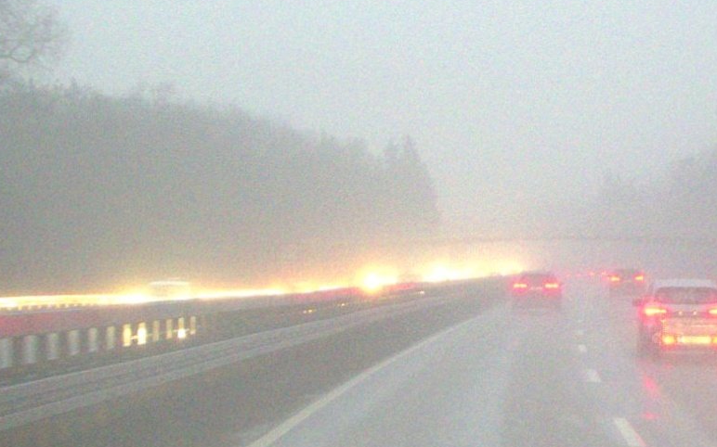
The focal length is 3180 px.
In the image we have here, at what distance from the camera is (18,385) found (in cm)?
2435

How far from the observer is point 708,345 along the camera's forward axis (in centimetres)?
5625

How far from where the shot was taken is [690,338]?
184ft

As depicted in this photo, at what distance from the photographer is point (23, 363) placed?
2447cm

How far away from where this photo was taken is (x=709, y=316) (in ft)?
184

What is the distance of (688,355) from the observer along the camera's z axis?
56.1m
